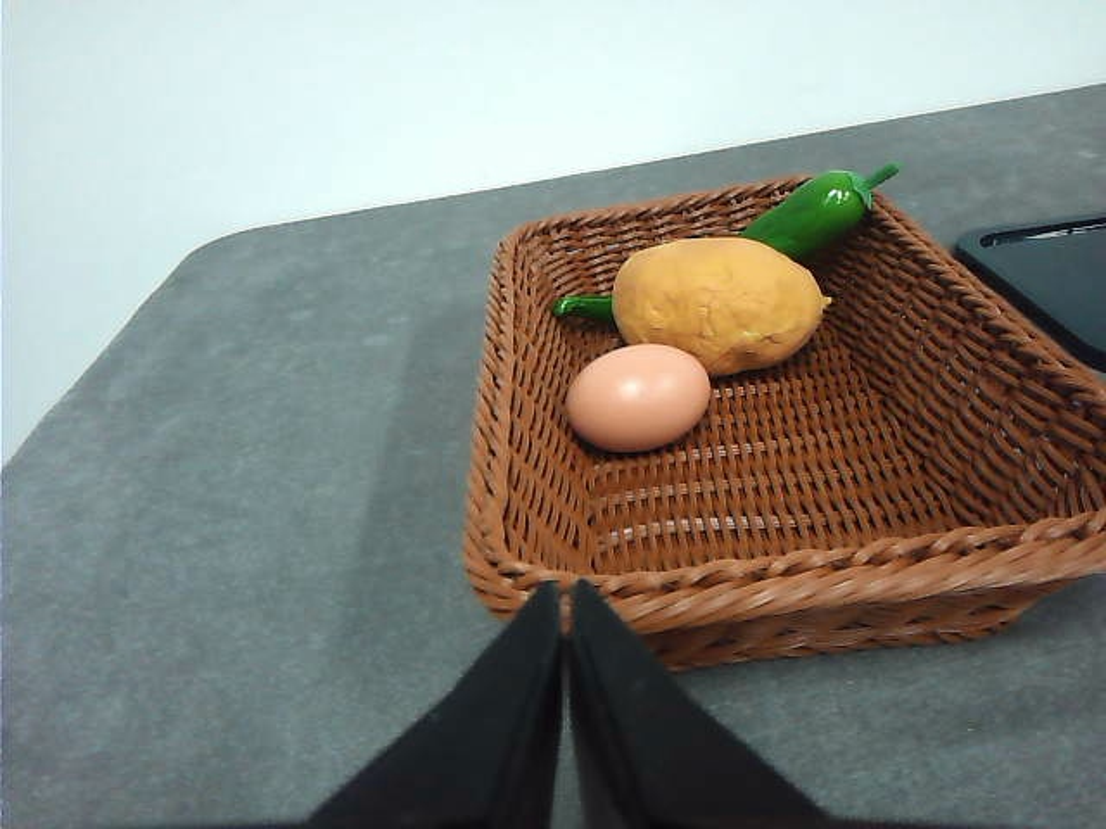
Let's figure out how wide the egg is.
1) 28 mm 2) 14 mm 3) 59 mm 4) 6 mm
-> 3
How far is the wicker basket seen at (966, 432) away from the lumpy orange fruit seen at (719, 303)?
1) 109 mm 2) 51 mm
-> 1
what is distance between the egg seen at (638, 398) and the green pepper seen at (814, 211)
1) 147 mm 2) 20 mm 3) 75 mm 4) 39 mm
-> 1
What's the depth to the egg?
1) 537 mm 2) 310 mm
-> 2
